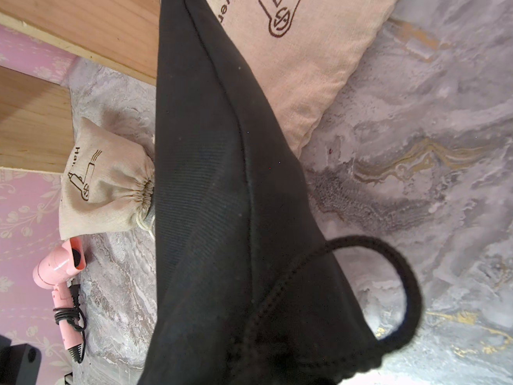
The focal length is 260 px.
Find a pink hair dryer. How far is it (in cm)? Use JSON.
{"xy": [64, 263], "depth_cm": 53.2}
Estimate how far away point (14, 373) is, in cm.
14.5
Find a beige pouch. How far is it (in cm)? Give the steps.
Pixel: (108, 174)
Opposite edges: (104, 231), (110, 132)
Apparent size = √((110 − 104)² + (231 − 132)²) = 99 px
True size ≈ 14.0 cm
Depth = focal length × true size ÷ apparent size = 260 × 14.0 ÷ 99 = 36.8 cm
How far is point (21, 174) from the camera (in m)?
0.68
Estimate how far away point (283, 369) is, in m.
0.07
